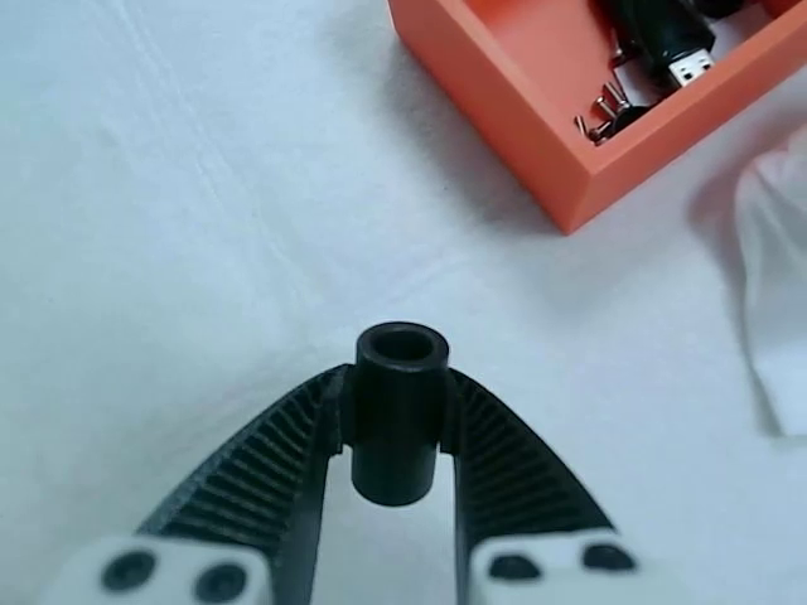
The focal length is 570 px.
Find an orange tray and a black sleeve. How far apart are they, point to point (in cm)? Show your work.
Orange tray: at (487, 120), depth ≈ 18.5 cm
Black sleeve: at (401, 441), depth ≈ 12.5 cm
Offset in the image plane ≈ 9.4 cm
Depth offset = 18.5 - 12.5 = 6.0 cm
Straight-line distance = sqrt(offset in the image plane^2 + depth offset^2) = sqrt(9.4^2 + 6.0^2) = 11.2 cm
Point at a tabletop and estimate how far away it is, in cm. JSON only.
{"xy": [189, 189], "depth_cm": 21.3}
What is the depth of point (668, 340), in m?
0.178
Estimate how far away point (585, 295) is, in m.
0.184
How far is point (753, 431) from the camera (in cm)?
16.9
